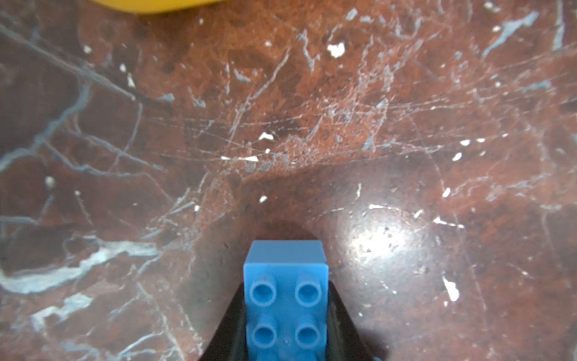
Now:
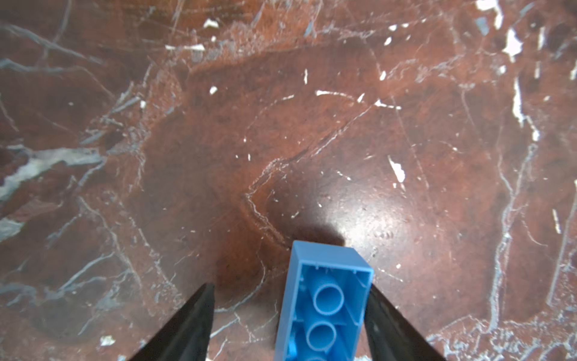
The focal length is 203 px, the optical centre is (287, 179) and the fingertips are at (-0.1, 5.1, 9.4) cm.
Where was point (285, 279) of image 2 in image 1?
out of view
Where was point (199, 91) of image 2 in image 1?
[249, 199]
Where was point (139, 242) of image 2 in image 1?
[185, 326]
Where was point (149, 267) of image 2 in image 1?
[192, 348]
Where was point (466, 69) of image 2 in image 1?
[552, 189]
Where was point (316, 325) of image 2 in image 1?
out of view
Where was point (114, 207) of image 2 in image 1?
[165, 294]
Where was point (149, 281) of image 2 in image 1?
[191, 358]
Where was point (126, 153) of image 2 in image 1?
[179, 250]
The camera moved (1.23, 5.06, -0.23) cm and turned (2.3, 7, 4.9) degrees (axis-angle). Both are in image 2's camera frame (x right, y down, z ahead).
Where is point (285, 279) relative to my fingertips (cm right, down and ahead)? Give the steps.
Same point in image 1: out of view, so can't triangulate
Estimated depth ≈ 10.5 cm
Right of the camera ≈ -0.1 cm
Down from the camera ≈ 4.8 cm
Offset = (right, down, depth) - fingertips = (-0.1, 4.8, 10.5) - (-0.1, 5.1, 9.4) = (0.0, -0.3, 1.1) cm
Would the fingertips close on that exact spot? maybe
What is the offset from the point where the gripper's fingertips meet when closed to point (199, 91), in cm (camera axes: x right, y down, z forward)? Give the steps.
Same point in image 1: (249, 199)
Lens distortion: small
Corrected for the turn = (249, 199) rotated by (-2.3, -7, -4.9) degrees = (225, 212)
Parallax in y = 212 - 91 = 121 px
Pixels from centre = 212 - 179 = 33 px
Depth = (focal length * move down - pixels from centre * move ahead) / parallax = (203 * 5.06 - 33 * (-0.23)) / 121 = (1027.18 - (-7.59)) / 121 = 1034.77 / 121 = 8.6 cm
Right of the camera ≈ -3.8 cm
Down from the camera ≈ -3.5 cm
Offset = (right, down, depth) - fingertips = (-3.8, -3.5, 8.6) - (-0.1, 5.1, 9.4) = (-3.7, -8.6, -0.8) cm
Would the fingertips close on that exact spot? no
